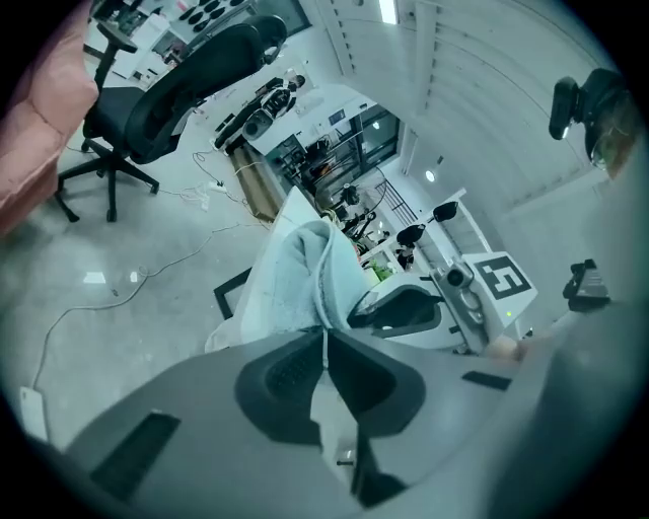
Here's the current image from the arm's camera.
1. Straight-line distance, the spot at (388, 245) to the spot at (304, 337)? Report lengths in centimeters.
136
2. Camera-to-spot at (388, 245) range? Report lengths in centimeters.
130
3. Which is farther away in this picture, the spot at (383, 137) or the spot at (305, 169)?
spot at (383, 137)
